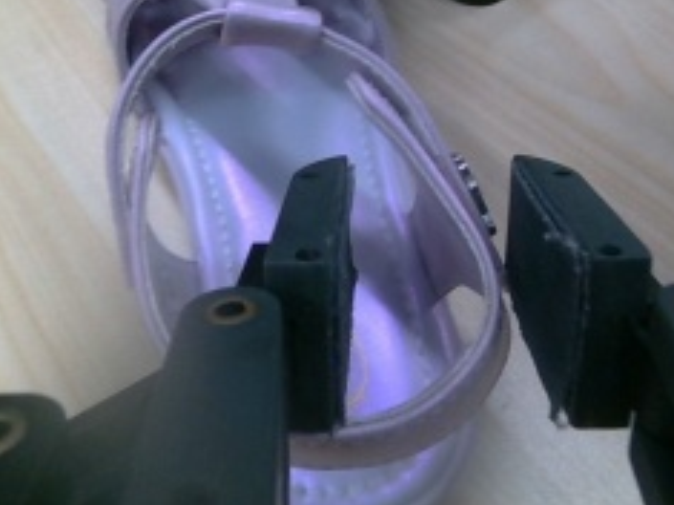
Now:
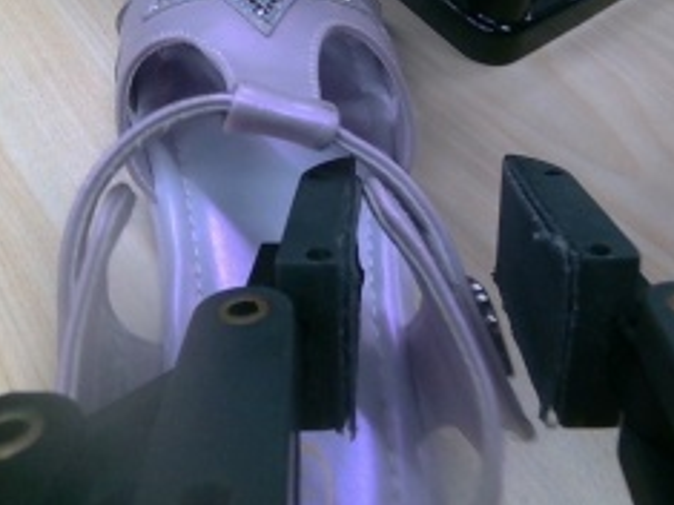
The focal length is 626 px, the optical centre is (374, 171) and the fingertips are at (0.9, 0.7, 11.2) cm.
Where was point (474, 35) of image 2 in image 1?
out of view
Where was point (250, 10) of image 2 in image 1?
out of view
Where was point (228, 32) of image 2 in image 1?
out of view
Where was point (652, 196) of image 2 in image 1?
[636, 123]
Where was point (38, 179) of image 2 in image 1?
[51, 141]
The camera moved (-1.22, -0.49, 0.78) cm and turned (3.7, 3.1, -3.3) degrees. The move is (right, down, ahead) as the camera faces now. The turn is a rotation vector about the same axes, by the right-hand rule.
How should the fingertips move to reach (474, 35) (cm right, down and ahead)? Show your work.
In image 1: out of view, so can't triangulate
Estimated depth ≈ 18.9 cm
Right of the camera = (x − centre x) × depth ÷ focal length = (474 − 374) × 18.9 ÷ 626 = 3.0 cm
Down from the camera = (y − centre y) × depth ÷ focal length = (35 − 171) × 18.9 ÷ 626 = -4.1 cm
Offset = (right, down, depth) − fingertips = (3.0, -4.1, 18.9) − (0.9, 0.7, 11.2) = (2.1, -4.8, 7.7) cm
If I closed now, would that point be between the fingertips? no
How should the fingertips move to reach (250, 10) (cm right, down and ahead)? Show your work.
In image 1: out of view, so can't triangulate
Estimated depth ≈ 12.1 cm
Right of the camera = (x − centre x) × depth ÷ focal length = (250 − 374) × 12.1 ÷ 626 = -2.4 cm
Down from the camera = (y − centre y) × depth ÷ focal length = (10 − 171) × 12.1 ÷ 626 = -3.1 cm
Offset = (right, down, depth) − fingertips = (-2.4, -3.1, 12.1) − (0.9, 0.7, 11.2) = (-3.3, -3.8, 0.9) cm
If I closed now, would that point be between the fingertips? no
